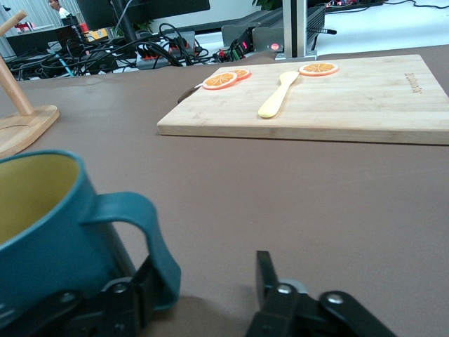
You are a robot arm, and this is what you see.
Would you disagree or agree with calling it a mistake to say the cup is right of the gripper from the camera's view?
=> agree
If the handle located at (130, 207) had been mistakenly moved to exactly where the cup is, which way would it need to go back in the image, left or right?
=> right
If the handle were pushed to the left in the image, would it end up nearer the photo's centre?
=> no
